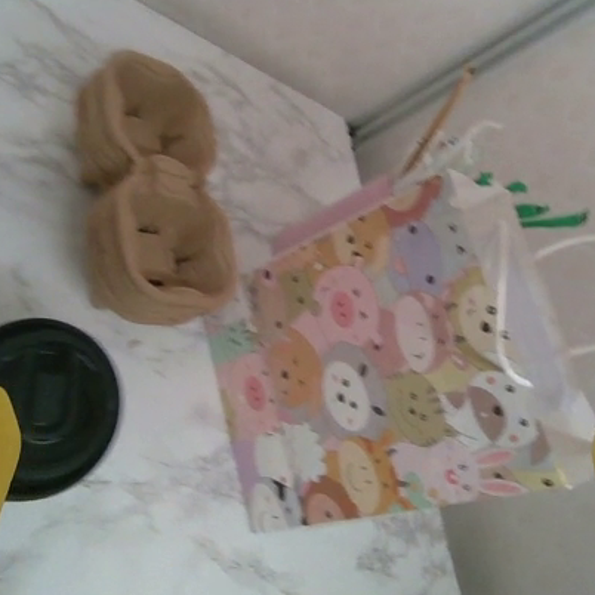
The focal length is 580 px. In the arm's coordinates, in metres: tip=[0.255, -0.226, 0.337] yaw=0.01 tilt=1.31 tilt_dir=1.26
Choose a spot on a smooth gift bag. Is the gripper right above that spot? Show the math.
Smooth gift bag: pixel (407, 378)
Where the gripper would land: left of the picture
Offset right in the picture ≈ 0.250 m
Offset up in the picture ≈ 0.129 m
Picture right, in the arm's axes = (cos(yaw), sin(yaw)) = (cos(0.01), sin(0.01)) = (1.000, 0.010)
Picture up, in the arm's axes = (-sin(yaw), cos(yaw)) = (-0.010, 1.000)
Move = offset right × picture right + offset up × picture up = 0.250 × (1.000, 0.010) + 0.129 × (-0.010, 1.000) = (0.249, 0.132) m
Target = tip + move = (0.255, -0.226) + (0.249, 0.132) = (0.504, -0.094) m
Length of the move = √(0.249² + 0.132²) = 0.282 m
Lined up (within 0.02 m)? 0.282 ≥ 0.02, so no
